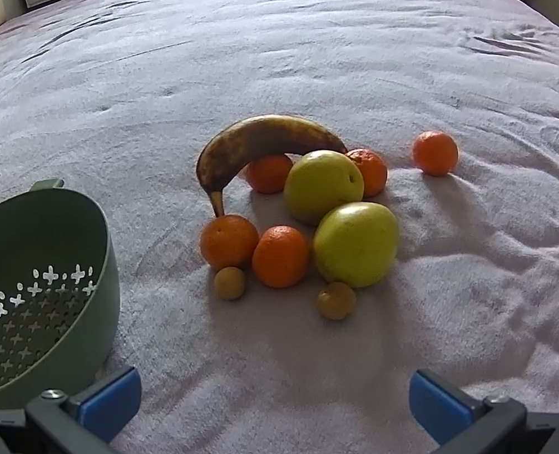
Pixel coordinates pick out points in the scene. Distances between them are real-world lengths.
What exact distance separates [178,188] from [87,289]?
0.138 meters

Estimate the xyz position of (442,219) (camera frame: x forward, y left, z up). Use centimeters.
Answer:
(35.2, -14.5, 0.9)

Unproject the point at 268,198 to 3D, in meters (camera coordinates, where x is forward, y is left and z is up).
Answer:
(0.392, 0.010, 0.027)

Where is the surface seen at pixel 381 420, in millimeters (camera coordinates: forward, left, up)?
(239, -65, -122)

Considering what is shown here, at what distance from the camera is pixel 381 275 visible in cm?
30.1

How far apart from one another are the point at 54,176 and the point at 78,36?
0.671 meters

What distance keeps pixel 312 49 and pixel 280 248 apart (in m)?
0.461

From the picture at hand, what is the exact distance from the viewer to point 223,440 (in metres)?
0.238

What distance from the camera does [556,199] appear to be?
36.5cm

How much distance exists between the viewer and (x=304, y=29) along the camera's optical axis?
723 mm

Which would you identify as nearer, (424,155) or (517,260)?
(517,260)

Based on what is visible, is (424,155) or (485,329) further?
(424,155)

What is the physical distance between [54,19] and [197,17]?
693 mm

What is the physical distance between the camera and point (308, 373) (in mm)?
267

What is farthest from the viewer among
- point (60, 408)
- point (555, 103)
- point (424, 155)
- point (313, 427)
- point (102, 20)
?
point (102, 20)

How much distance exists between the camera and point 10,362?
0.283m

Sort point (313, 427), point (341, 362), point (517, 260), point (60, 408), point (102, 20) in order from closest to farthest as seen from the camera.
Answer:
point (60, 408)
point (313, 427)
point (341, 362)
point (517, 260)
point (102, 20)

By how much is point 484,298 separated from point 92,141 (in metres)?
0.489

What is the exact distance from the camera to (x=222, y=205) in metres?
0.394

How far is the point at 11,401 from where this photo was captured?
169mm

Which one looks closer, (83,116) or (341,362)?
(341,362)

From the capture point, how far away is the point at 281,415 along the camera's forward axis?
0.248 metres

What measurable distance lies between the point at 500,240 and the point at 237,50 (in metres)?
0.530
